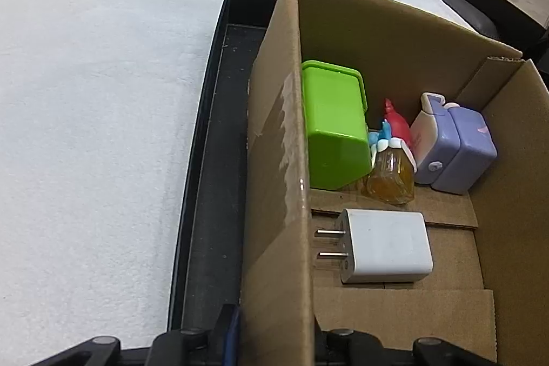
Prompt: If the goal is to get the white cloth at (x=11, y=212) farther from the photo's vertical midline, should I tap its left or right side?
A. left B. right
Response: B.

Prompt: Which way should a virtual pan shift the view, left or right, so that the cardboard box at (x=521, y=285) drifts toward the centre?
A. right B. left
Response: A.

